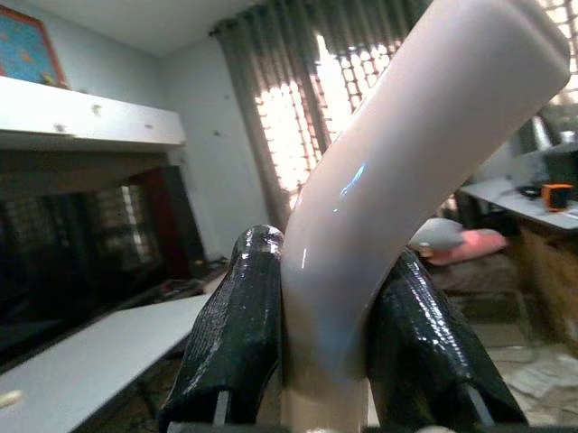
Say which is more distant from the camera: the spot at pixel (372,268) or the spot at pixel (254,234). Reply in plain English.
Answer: Comparing how far the spot at pixel (372,268) and the spot at pixel (254,234) are from the camera, the farther is the spot at pixel (254,234).
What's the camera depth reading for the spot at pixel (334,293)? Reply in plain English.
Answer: From the lens, the spot at pixel (334,293) is about 67 millimetres away.
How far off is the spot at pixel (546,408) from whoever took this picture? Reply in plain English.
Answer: The depth of the spot at pixel (546,408) is 1007 millimetres.
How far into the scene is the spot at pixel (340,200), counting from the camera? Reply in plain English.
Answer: The spot at pixel (340,200) has a depth from the camera of 65 millimetres.
